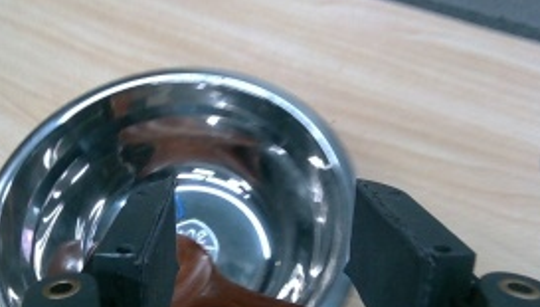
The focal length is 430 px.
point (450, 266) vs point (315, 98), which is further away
point (315, 98)

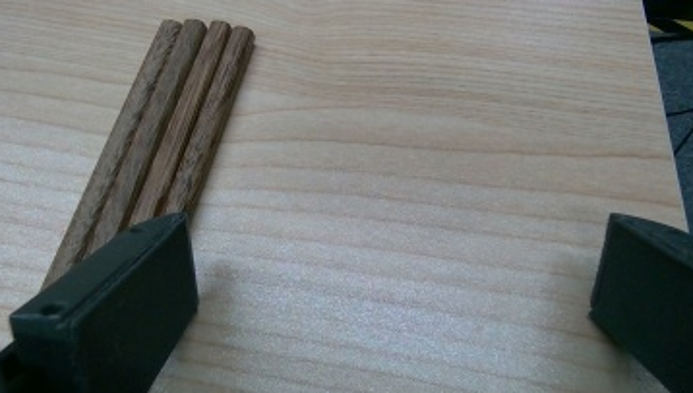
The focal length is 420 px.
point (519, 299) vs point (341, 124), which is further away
point (341, 124)

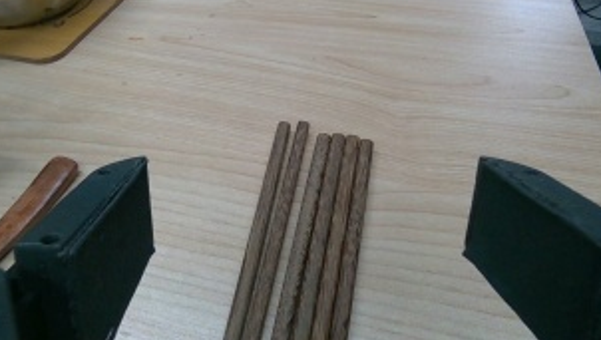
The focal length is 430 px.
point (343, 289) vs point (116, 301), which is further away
point (343, 289)

